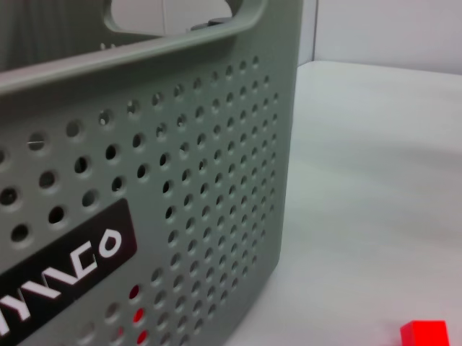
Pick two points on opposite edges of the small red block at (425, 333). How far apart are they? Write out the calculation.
Real size ≈ 2.2 cm
Opposite edges: (401, 333), (447, 333)
Size in the image = 447 - 401 = 46 px
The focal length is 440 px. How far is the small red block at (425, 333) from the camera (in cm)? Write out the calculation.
Distance from the camera = focal length * real size / size in the image = 440 * 2.2 / 46 = 21.0 cm
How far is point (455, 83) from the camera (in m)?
0.650
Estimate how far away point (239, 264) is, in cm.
21.3
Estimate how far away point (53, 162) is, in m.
0.109
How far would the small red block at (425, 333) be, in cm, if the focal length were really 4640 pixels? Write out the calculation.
Distance from the camera = focal length * real size / size in the image = 4640 * 2.2 / 46 = 221.9 cm
